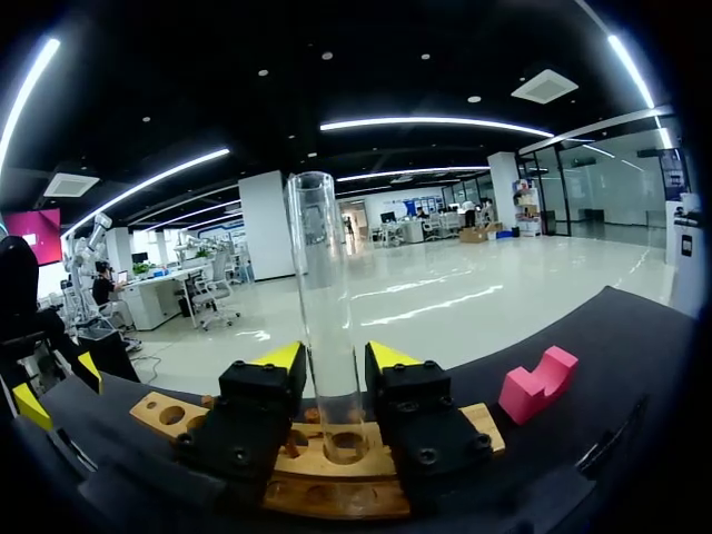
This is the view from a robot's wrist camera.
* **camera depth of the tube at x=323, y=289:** 10 cm.
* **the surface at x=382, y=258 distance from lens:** 516 cm.
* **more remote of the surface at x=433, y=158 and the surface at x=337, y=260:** The surface at x=433, y=158.
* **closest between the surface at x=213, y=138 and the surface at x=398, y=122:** The surface at x=213, y=138.
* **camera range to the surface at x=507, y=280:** 256 cm.
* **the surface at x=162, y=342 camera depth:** 213 cm.
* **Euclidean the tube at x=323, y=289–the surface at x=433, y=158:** 596 cm.
